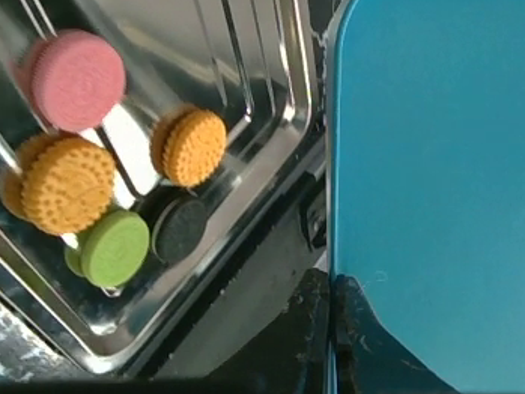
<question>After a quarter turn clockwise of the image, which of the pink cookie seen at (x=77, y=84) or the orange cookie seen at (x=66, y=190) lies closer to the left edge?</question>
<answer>the orange cookie</answer>
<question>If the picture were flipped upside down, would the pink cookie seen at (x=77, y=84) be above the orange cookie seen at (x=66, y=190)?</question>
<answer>no</answer>
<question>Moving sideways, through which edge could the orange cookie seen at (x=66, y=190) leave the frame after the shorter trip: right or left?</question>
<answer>left</answer>
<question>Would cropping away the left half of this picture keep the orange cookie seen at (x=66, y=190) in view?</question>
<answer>no</answer>
